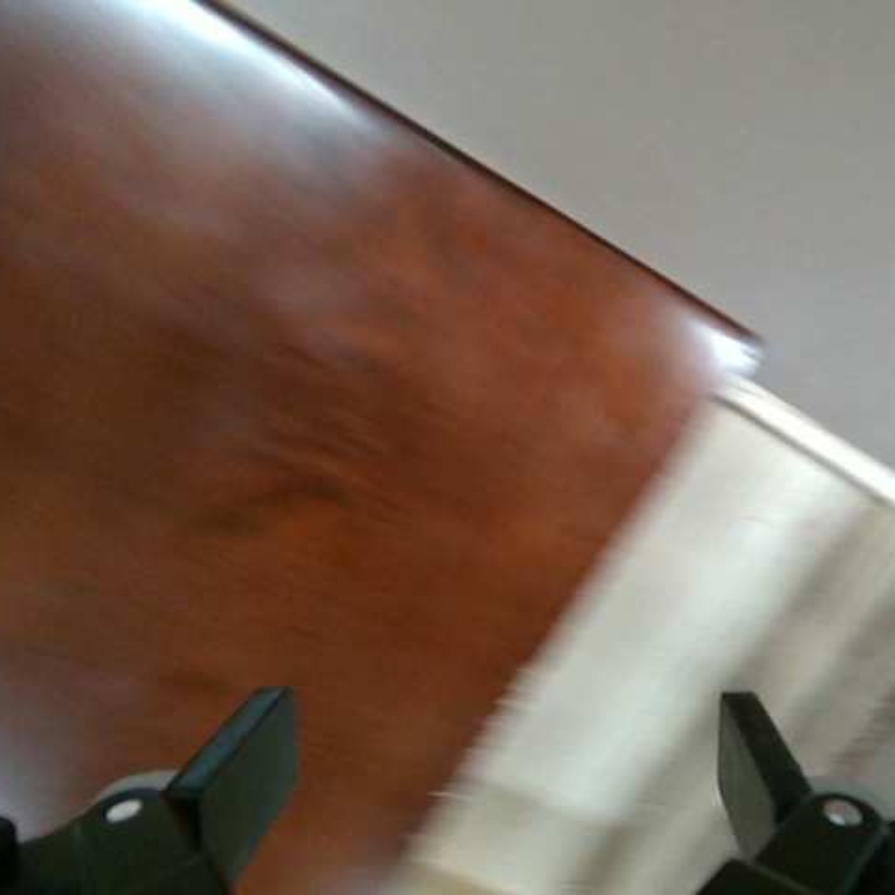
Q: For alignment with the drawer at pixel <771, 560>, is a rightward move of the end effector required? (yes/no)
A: yes
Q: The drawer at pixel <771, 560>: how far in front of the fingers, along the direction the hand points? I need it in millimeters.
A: 326 mm
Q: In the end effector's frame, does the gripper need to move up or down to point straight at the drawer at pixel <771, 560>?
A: down
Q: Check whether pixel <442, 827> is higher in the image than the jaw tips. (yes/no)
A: no
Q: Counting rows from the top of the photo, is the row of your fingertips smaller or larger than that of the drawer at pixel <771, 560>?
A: larger
